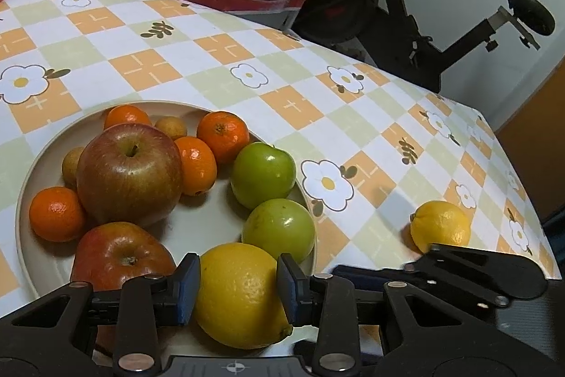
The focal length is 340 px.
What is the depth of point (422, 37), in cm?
91.6
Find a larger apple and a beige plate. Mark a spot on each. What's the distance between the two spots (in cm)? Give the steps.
Larger apple: pixel (130, 168), depth ≈ 17.0 cm
Beige plate: pixel (203, 222), depth ≈ 23.6 cm
Gap in the image plane ≈ 4.7 cm
Depth gap = 23.6 − 17.0 = 6.6 cm
Distance = √(gap in the image plane² + depth gap²) = √(4.7² + 6.6²) = 8.1 cm
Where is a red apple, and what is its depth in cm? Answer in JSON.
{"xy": [115, 252], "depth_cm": 15.2}
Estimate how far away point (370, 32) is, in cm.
124.1
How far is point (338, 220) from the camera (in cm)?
28.5
